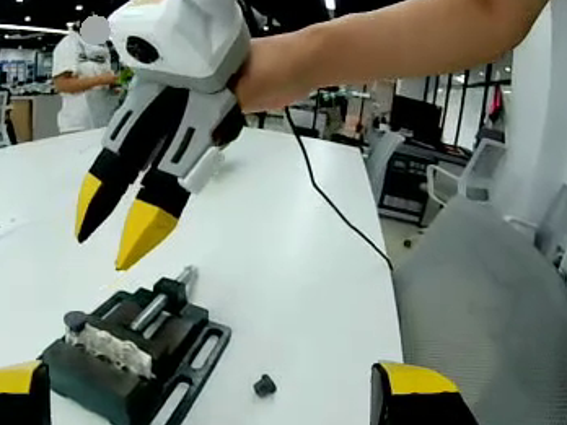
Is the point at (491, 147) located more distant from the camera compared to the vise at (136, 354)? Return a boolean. True
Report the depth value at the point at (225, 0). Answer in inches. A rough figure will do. 7in
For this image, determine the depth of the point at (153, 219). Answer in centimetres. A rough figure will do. 20cm
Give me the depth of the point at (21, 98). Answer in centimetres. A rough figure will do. 353cm
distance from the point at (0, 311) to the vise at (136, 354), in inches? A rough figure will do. 7in
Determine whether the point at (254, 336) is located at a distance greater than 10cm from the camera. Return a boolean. True
